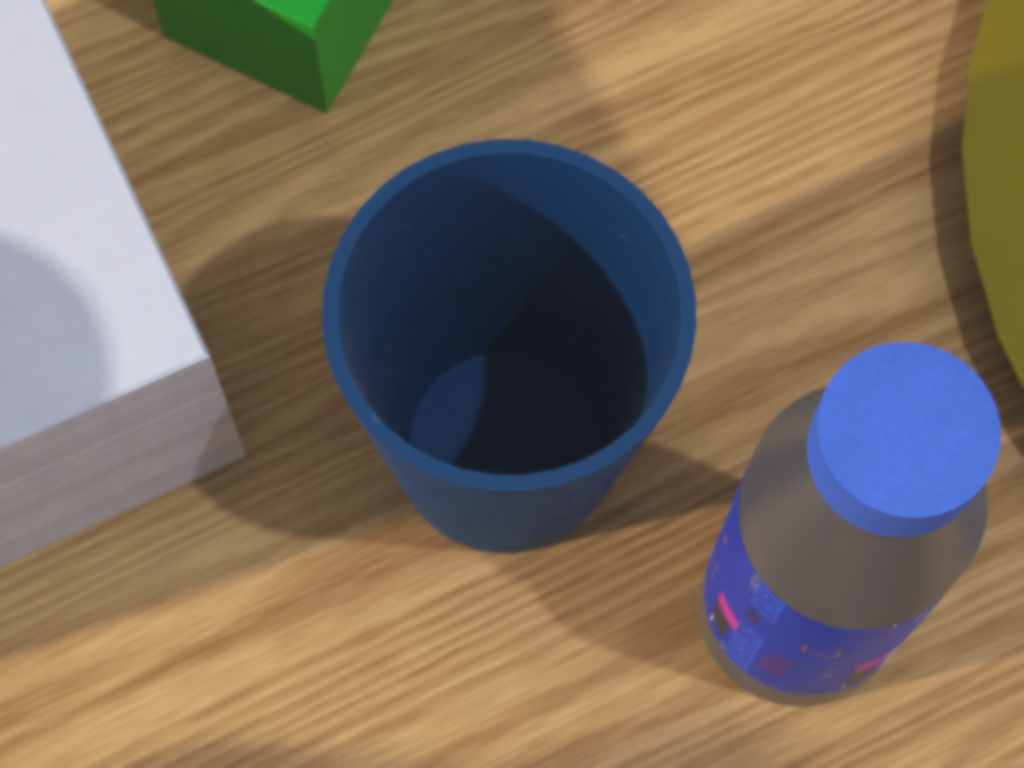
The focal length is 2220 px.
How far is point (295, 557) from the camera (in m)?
0.49
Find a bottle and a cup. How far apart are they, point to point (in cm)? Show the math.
Bottle: at (850, 524), depth ≈ 37.5 cm
Cup: at (508, 335), depth ≈ 49.8 cm
Difference across the image ≈ 6.8 cm
Depth difference = 49.8 − 37.5 = 12.3 cm
Total distance = √(difference across the image² + depth difference²) = √(6.8² + 12.3²) = 14.1 cm
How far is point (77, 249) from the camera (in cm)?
44.0
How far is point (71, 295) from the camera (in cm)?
43.7
